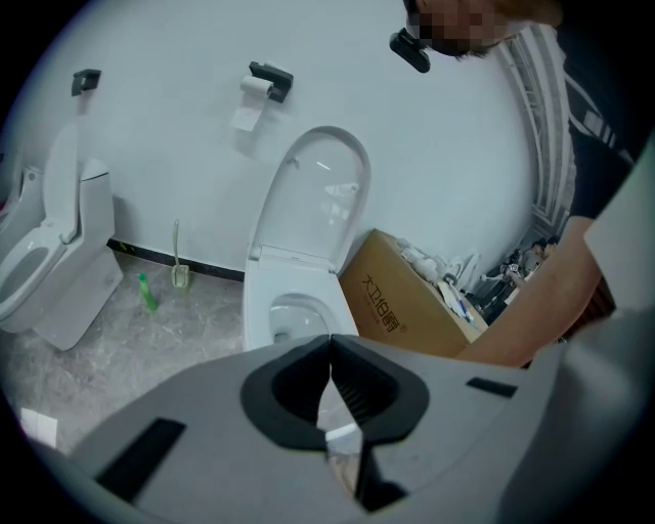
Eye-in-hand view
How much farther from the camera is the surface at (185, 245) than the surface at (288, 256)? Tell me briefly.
The front-to-back separation from the surface at (288, 256) back to the surface at (185, 245) is 0.126 m.

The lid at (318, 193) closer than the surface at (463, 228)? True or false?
true

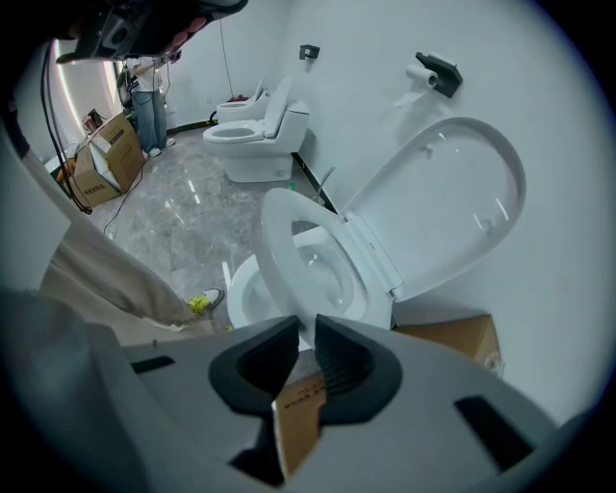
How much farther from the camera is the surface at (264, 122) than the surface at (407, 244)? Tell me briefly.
The front-to-back separation from the surface at (407, 244) back to the surface at (264, 122) is 0.541 m.

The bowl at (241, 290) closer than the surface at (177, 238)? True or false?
true

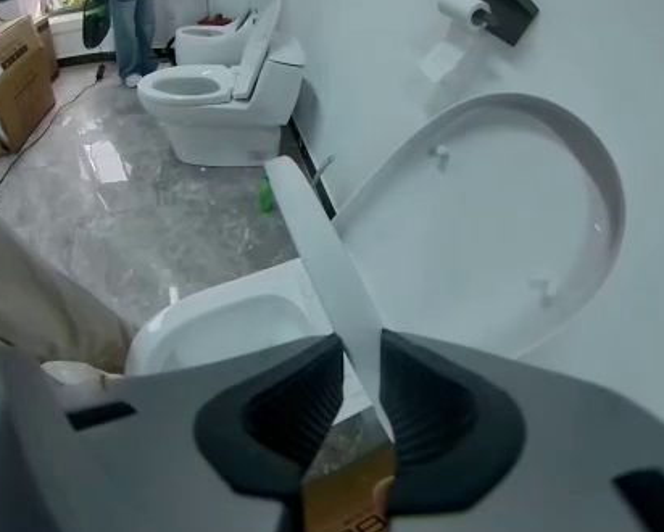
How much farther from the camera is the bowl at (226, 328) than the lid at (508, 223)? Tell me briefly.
The front-to-back separation from the lid at (508, 223) back to the bowl at (226, 328) is 0.315 m.

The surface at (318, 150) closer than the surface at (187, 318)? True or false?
false

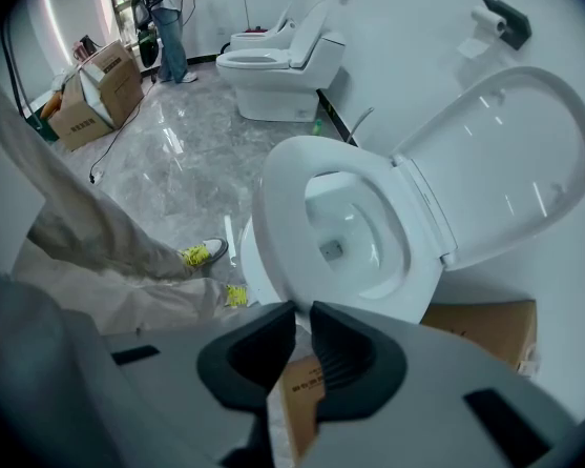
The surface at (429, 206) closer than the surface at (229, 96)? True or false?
true

